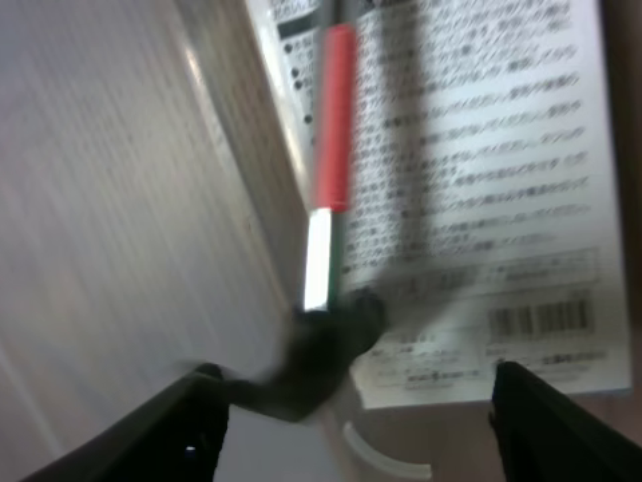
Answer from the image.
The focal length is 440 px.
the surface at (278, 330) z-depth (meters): 0.164
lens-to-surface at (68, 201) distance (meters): 0.169
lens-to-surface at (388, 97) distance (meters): 0.102
